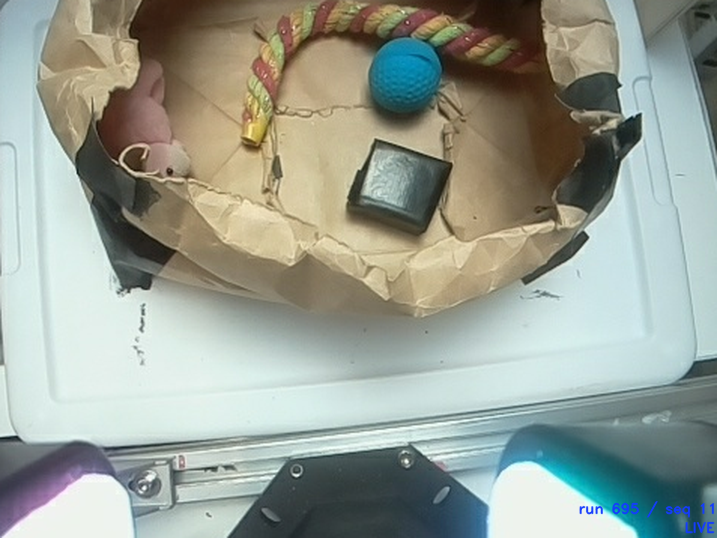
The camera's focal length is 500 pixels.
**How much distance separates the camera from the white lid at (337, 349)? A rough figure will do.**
around 29 cm

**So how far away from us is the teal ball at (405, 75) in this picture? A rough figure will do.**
around 28 cm

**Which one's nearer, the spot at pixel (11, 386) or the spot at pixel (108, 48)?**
the spot at pixel (108, 48)

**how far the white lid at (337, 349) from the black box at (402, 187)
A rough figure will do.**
around 10 cm

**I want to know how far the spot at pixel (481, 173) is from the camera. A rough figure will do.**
around 31 cm

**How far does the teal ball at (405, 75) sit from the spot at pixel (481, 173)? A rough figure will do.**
around 7 cm

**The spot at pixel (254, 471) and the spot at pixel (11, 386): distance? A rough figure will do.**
around 16 cm

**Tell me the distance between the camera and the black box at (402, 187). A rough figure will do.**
around 28 cm

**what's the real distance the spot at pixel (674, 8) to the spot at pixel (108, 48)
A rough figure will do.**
around 32 cm

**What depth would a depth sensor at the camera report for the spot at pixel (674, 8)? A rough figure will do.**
around 30 cm

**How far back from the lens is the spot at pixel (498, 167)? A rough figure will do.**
around 31 cm

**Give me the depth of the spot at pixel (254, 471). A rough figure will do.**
around 27 cm

